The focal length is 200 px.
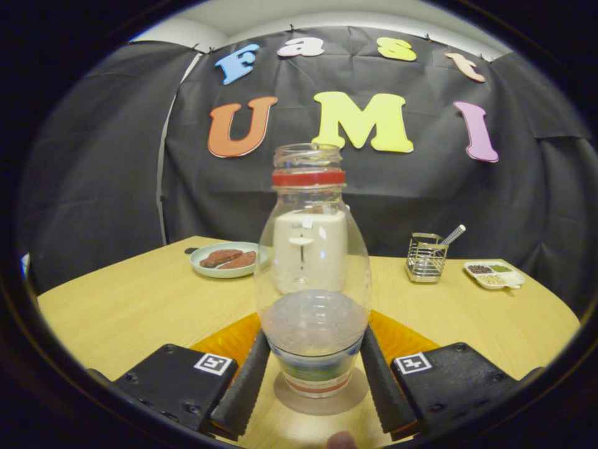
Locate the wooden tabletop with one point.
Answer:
(134, 306)

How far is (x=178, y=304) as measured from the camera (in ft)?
1.005

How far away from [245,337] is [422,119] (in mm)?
795

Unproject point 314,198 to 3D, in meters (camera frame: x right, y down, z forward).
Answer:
(0.007, -0.013, 0.091)

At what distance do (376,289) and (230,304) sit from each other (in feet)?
0.906

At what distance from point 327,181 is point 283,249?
40 mm

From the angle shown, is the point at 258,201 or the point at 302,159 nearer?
the point at 302,159

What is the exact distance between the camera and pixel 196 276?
0.425 metres

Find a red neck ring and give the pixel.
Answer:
(309,179)

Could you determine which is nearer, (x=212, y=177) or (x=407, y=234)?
(x=407, y=234)

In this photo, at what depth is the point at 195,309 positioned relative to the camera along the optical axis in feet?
0.973

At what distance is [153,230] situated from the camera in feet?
2.747

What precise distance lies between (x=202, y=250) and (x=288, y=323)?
0.509 metres

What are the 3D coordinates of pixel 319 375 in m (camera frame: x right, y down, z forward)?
(0.011, 0.111, 0.096)

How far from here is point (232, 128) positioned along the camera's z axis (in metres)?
0.739

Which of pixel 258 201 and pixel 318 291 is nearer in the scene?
pixel 318 291

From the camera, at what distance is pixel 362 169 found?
23.75 inches

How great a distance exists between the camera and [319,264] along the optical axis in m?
0.088

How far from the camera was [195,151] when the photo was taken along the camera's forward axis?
0.799 meters
